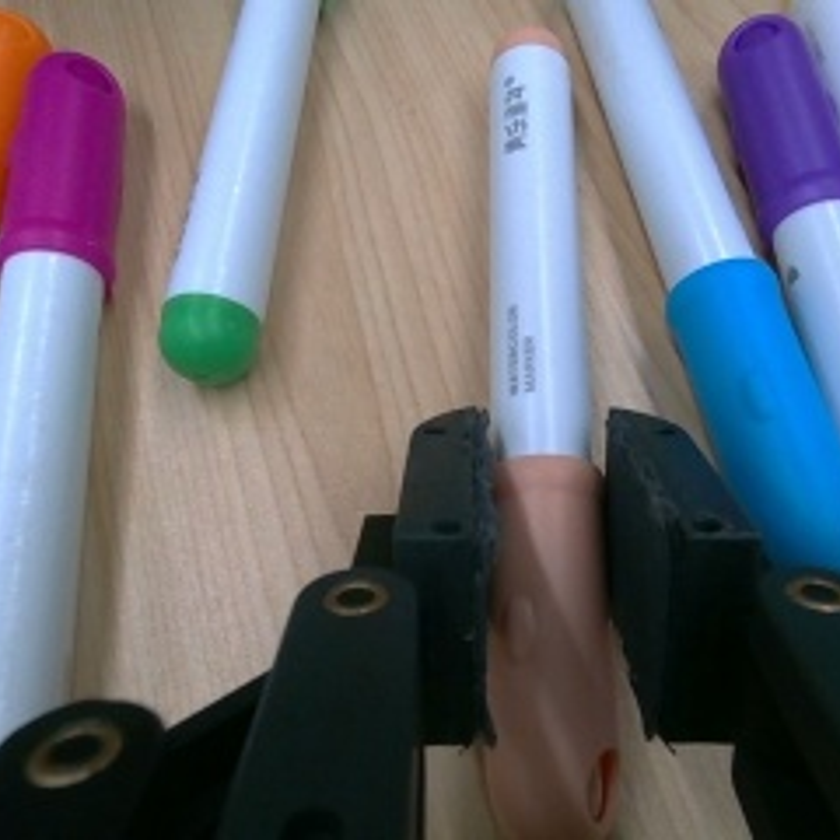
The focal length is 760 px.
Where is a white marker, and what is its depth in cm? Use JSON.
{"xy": [229, 250], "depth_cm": 11.7}
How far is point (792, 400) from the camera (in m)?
0.105
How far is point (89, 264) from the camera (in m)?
0.117
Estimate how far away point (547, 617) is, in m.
0.079
